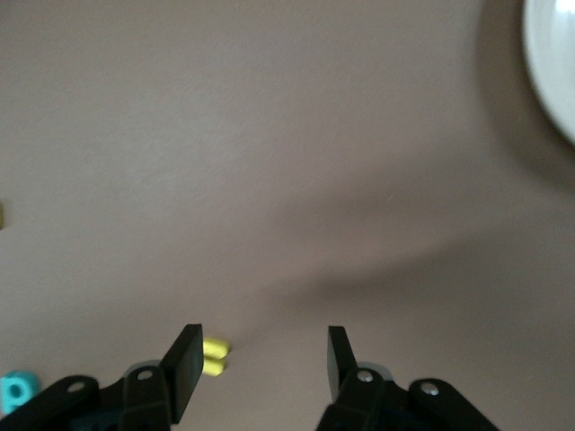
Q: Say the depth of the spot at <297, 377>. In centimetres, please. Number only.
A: 26.0
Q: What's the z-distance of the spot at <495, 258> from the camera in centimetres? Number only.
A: 23.5
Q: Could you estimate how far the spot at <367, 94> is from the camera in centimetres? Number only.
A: 22.5
